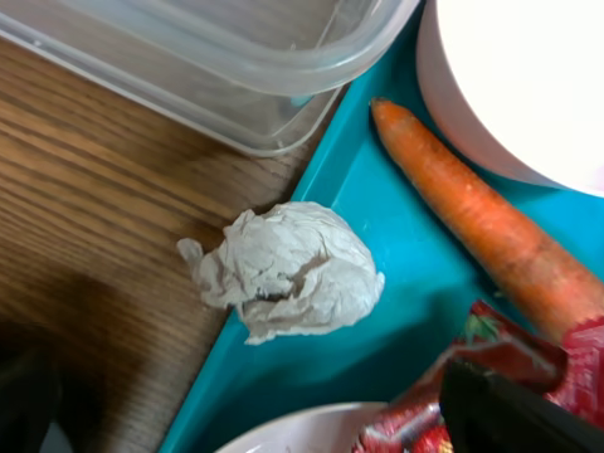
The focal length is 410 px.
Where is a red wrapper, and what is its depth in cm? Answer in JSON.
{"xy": [575, 373], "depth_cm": 11.2}
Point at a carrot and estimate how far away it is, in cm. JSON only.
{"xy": [548, 283], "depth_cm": 14.0}
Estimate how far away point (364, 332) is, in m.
0.164
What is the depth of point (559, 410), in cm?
6.7
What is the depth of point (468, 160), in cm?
16.0
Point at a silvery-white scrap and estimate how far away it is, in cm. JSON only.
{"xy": [291, 268], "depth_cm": 11.9}
